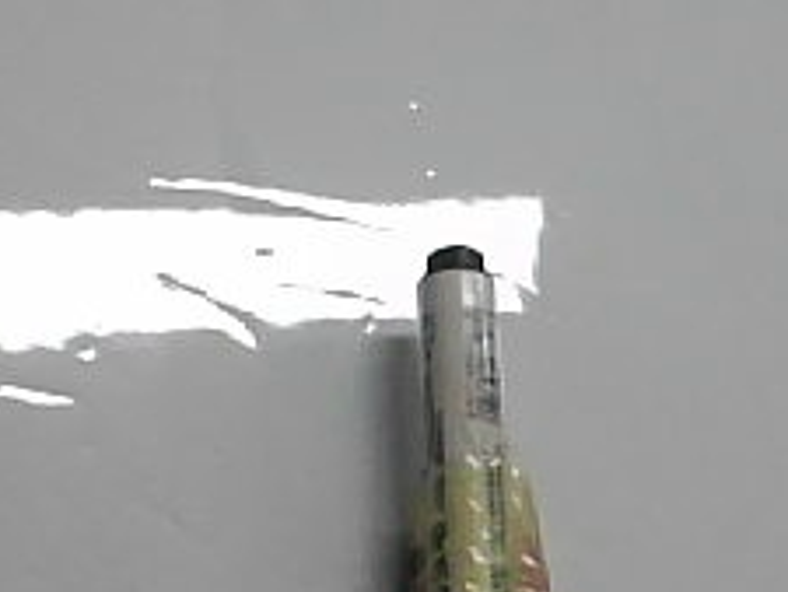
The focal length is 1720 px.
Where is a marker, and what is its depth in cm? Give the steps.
Position in the image: (481, 572)
Endpoints: (419, 581), (540, 560)
Size in pixels = √((540 − 419)² + (581 − 560)²) = 123 px
Real size ≈ 2.4 cm
Distance = focal length × real size / size in pixels = 1720 × 2.4 / 123 = 33.6 cm
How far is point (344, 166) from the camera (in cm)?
37.8
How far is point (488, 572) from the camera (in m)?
0.32
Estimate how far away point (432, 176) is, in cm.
38.7
